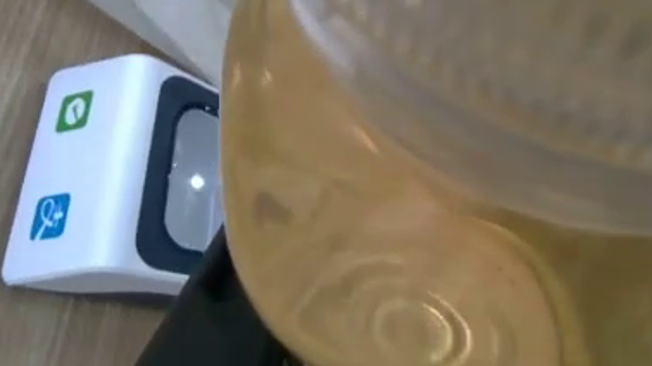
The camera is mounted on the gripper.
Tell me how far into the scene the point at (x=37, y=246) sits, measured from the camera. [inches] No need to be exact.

Estimated at 9 in.

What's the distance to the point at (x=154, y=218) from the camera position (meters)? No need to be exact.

The camera is 0.23 m from the point at (x=154, y=218).

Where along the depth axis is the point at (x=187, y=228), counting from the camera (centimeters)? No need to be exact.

Close to 24 cm.

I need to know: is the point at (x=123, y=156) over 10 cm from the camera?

yes

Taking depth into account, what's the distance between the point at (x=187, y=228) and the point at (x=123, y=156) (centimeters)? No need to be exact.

4 cm or so.

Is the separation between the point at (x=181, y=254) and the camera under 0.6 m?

yes

